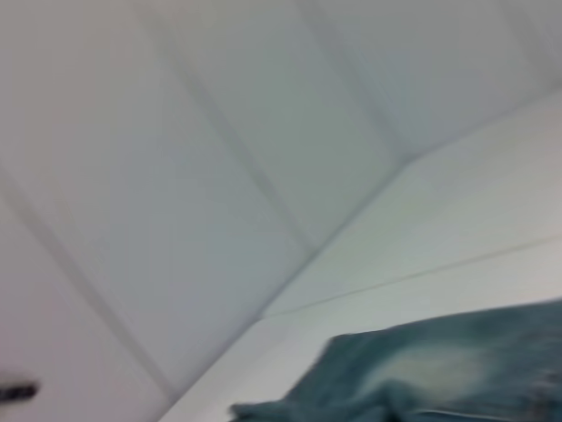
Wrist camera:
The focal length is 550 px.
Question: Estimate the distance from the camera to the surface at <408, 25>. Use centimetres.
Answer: Roughly 116.1 cm.

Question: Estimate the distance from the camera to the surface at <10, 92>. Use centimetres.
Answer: Roughly 88.3 cm.

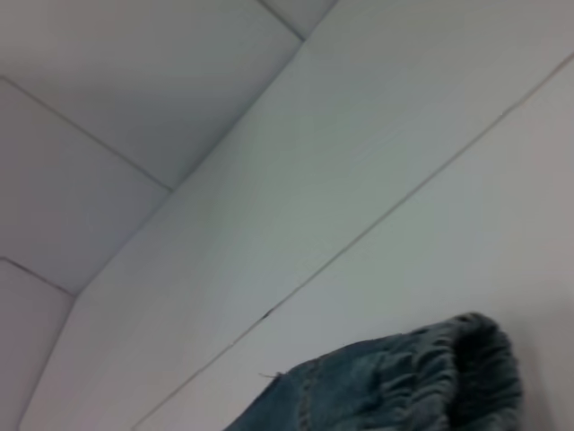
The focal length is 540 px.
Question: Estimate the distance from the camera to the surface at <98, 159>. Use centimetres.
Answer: Roughly 101.4 cm.

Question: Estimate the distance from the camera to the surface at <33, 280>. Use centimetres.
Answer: Roughly 116.9 cm.

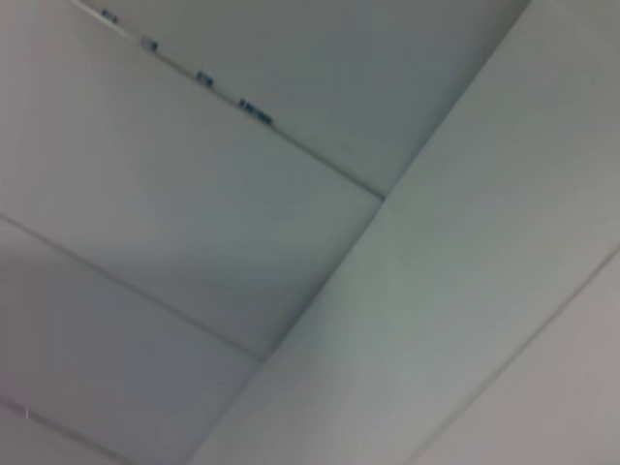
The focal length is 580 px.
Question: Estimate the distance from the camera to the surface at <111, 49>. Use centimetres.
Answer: Roughly 87.8 cm.

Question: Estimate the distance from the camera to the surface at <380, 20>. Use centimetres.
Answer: Roughly 84.7 cm.

